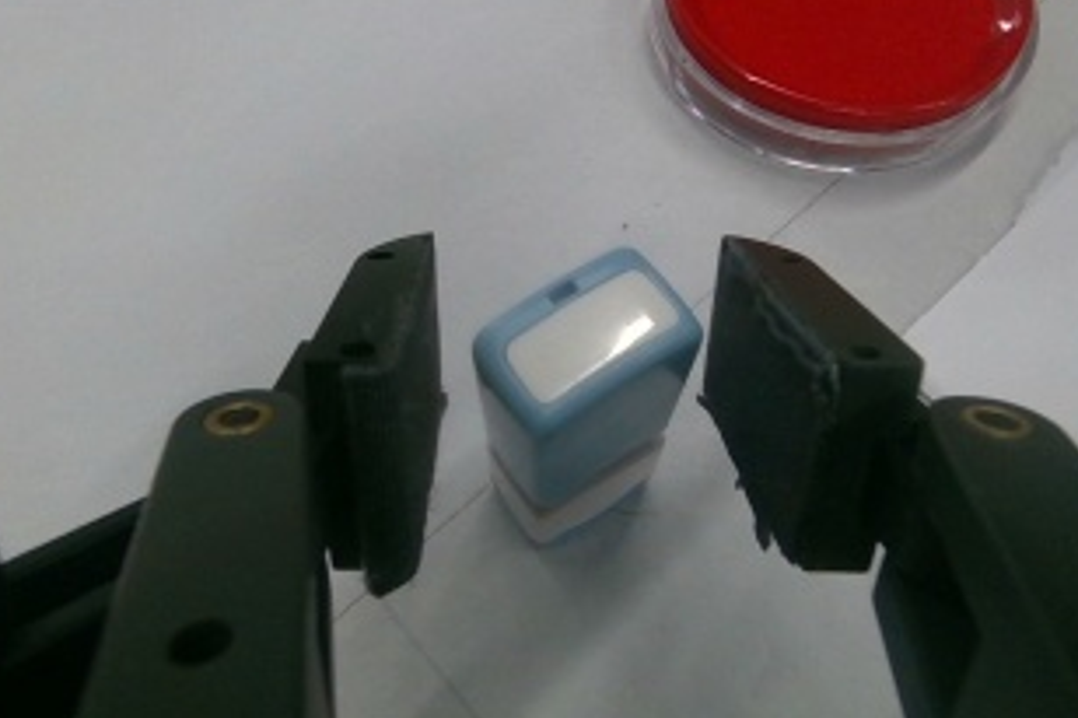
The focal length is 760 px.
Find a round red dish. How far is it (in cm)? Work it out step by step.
Location: (855, 40)
Edge pixels: (684, 42), (1027, 42)
Size in the image = 1027 - 684 = 343 px
Real size: about 6.9 cm
Depth = focal length * real size / size in the image = 760 * 6.9 / 343 = 15.3 cm
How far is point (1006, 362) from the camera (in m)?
0.139
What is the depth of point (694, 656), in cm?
12.0
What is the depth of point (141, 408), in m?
0.138
